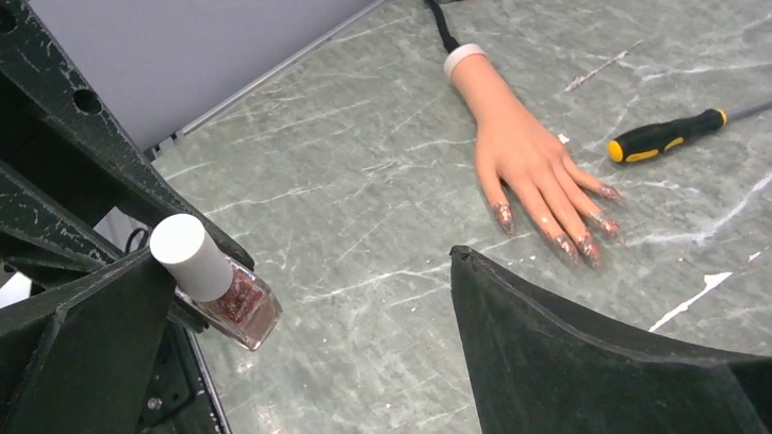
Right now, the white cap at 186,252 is 4 centimetres from the gripper tips.
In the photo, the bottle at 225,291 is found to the left of the gripper.
